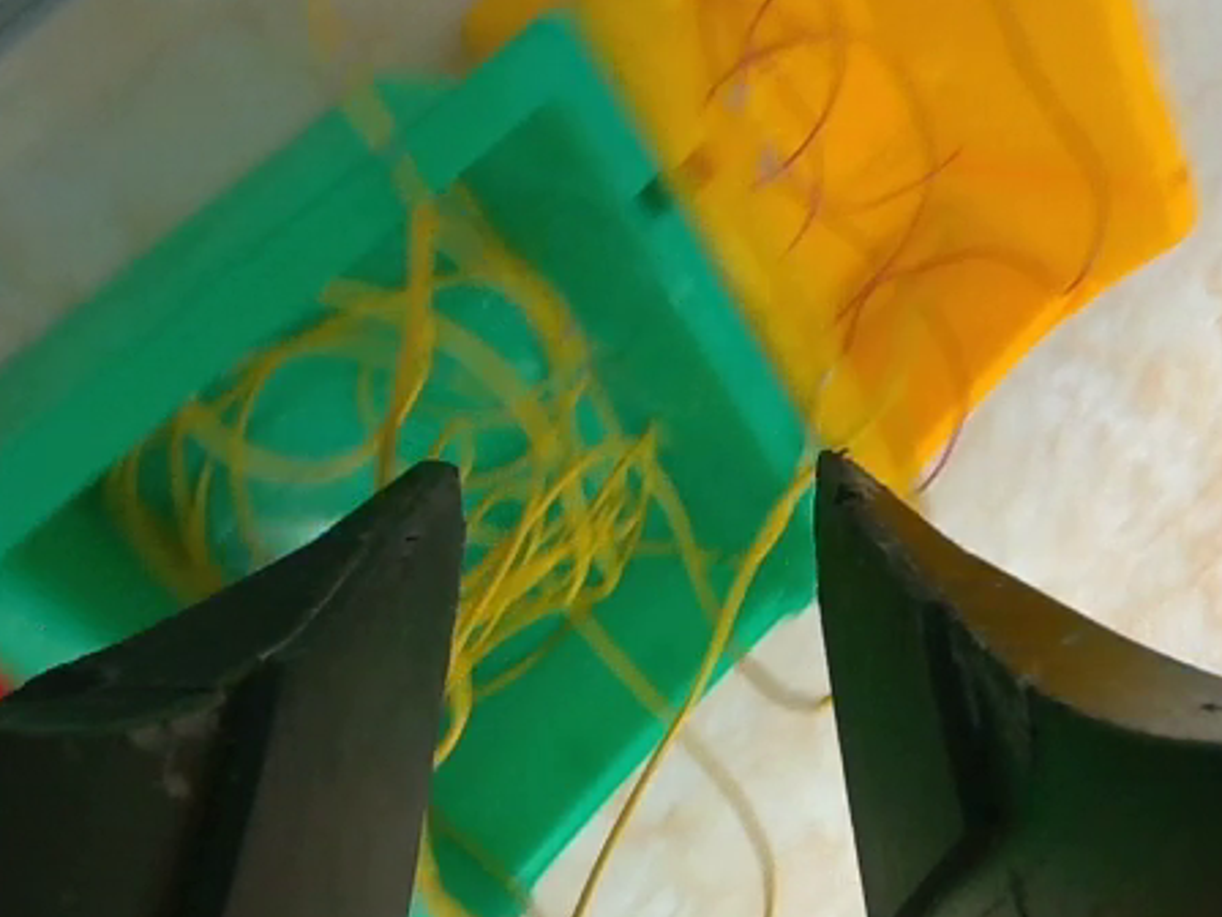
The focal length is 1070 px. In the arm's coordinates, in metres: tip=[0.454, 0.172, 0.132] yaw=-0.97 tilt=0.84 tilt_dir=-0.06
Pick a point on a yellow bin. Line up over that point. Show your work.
Yellow bin: at (860, 6)
Spot straight below the gripper: (371, 340)
Gap right in the image ≈ 0.137 m
Gap up in the image ≈ 0.075 m
Image right, in the arm's axes = (cos(yaw), sin(yaw)) = (cos(-0.97), sin(-0.97)) = (0.565, -0.825)
Image up, in the arm's axes = (-sin(yaw), cos(yaw)) = (0.825, 0.565)
Move = gap right × image right + gap up × image up = 0.137 × (0.565, -0.825) + 0.075 × (0.825, 0.565) = (0.139, -0.071) m
Goal = tip + move = (0.454, 0.172) + (0.139, -0.071) = (0.593, 0.101) m
Distance to move = √(0.139² + (-0.071)²) = 0.156 m
Already lined up (within 0.02 m)? 0.156 ≥ 0.02, so no
